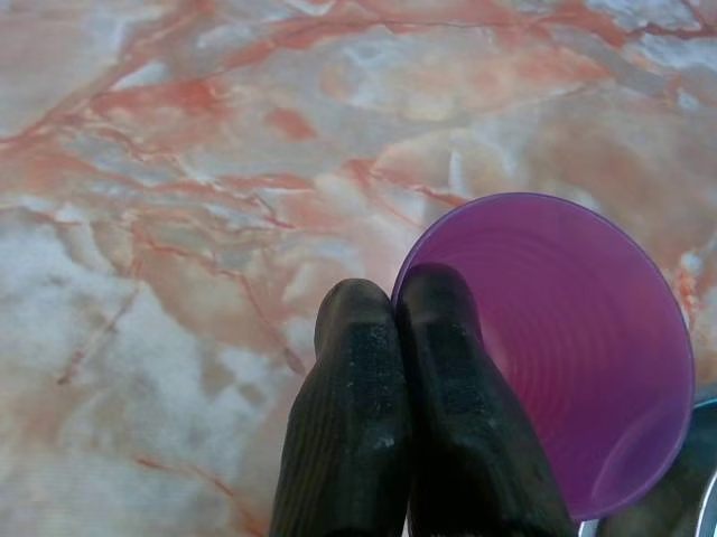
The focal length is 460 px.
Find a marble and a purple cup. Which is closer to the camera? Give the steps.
Marble: at (215, 159), depth ≈ 22.3 cm
Purple cup: at (586, 336), depth ≈ 13.2 cm
Comparison: 13.2 < 22.3
Closer to the camera: purple cup
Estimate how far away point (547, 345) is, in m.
0.144
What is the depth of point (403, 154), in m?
0.241
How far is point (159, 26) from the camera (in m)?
0.265
